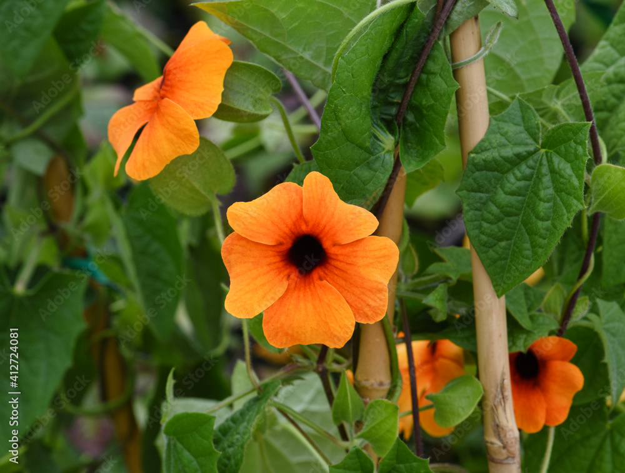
Input: whether the green stem located at column 252, row 389 is farther from the viewer than the green leaf located at column 354, row 118
A: No
B: Yes
Output: B
Input: whether the orange flower petal located at column 309, row 315 is farther from the viewer than the bamboo stake located at column 374, row 333
A: No
B: Yes
Output: A
Input: whether the point at column 378, row 157 is farther from the viewer than the point at column 9, row 328
A: Yes
B: No
Output: B
Input: Estimate the camera's range to the point at column 342, row 280.
A: 307 millimeters
B: 208 millimeters
C: 95 millimeters
D: 140 millimeters
Output: B
Input: how far between the bamboo stake located at column 374, row 333 and the orange flower petal located at column 309, row 315
A: 201 millimeters
B: 117 millimeters
C: 68 millimeters
D: 40 millimeters
Output: D
Input: What is the Euclidean distance between the green stem located at column 252, row 389 and the orange flower located at column 306, row 263?
A: 14 millimeters
B: 28 millimeters
C: 115 millimeters
D: 57 millimeters
Output: D
Input: What depth would a depth sensor at the camera report for the orange flower located at column 306, row 263?
A: 120 millimeters
B: 212 millimeters
C: 67 millimeters
D: 38 millimeters
Output: B
Input: In three-dimensional space, how far apart are the green leaf located at column 354, row 118 and the point at column 378, row 157?
Output: 12 millimeters
